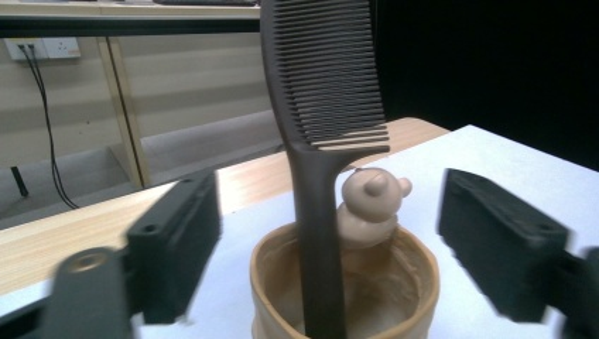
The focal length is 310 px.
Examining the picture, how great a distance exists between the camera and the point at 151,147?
167.2cm

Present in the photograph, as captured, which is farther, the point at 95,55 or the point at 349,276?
the point at 95,55

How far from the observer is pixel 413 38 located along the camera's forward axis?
112.3cm

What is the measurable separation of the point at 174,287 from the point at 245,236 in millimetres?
166

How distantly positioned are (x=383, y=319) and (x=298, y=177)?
0.090m

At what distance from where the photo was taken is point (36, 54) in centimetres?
92.6

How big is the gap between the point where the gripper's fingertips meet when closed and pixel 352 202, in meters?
0.024

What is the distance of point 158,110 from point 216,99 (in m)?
0.256

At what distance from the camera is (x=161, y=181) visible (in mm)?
1432

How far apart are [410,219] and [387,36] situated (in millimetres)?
1135

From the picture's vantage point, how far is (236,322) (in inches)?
6.98

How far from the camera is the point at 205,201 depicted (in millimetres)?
90

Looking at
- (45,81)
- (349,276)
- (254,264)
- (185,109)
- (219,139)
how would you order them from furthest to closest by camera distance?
(219,139) → (185,109) → (45,81) → (349,276) → (254,264)

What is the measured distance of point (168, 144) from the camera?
1.718m

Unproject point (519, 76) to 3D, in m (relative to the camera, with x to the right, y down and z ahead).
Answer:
(0.615, -0.260, 0.852)

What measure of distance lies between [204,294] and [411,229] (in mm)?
170

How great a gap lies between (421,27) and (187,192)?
1.215 metres

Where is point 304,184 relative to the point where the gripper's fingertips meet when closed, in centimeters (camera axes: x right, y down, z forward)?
(-0.8, -0.1, 1.3)

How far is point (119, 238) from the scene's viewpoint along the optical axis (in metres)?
0.253

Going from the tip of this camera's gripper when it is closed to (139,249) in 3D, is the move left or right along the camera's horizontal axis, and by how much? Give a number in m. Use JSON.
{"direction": "left", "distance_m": 0.045}

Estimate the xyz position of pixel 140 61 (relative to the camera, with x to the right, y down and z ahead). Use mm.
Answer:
(-600, -408, 1149)

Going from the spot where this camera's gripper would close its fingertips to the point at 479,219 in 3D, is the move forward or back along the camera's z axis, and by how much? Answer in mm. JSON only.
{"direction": "back", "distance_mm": 32}

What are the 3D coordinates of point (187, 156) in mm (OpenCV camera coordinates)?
(-602, -72, 1637)

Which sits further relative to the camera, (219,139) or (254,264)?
(219,139)

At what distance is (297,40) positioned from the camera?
133 millimetres

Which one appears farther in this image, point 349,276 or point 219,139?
point 219,139

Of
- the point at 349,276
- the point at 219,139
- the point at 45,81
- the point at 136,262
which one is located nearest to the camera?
the point at 136,262
